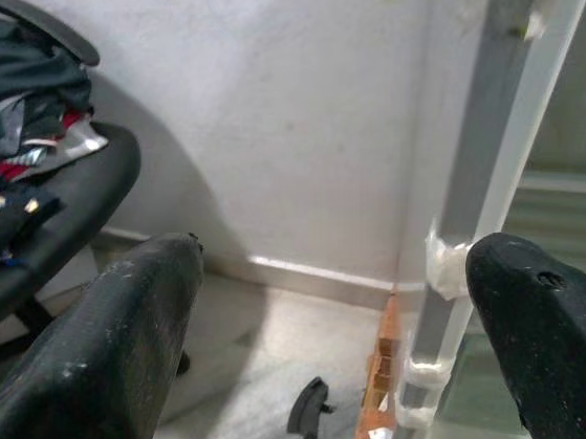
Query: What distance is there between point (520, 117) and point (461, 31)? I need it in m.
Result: 0.046
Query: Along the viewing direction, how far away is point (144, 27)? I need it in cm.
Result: 73.0
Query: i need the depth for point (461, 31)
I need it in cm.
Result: 18.8
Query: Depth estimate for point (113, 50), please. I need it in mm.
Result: 777
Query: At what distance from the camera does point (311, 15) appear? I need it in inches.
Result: 24.8
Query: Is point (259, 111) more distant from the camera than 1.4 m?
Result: no
